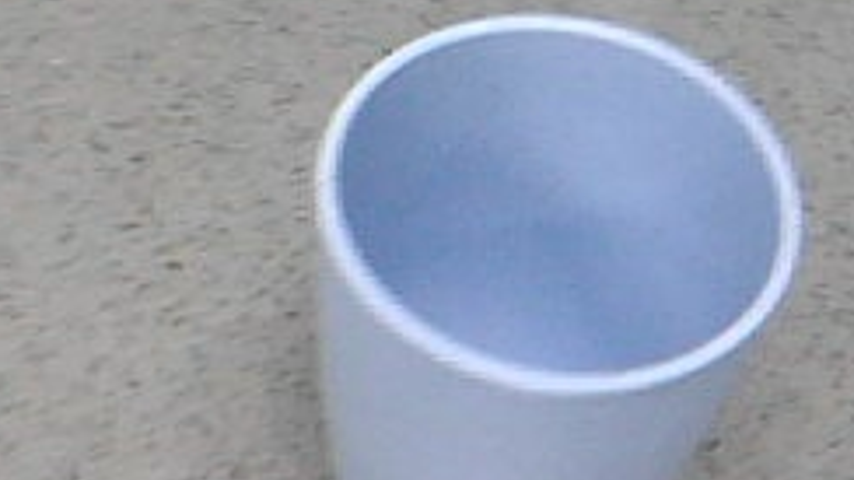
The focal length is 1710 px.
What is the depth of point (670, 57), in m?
0.30
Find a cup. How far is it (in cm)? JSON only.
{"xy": [558, 211], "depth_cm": 32.9}
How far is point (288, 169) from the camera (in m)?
0.42
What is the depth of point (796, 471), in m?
0.37
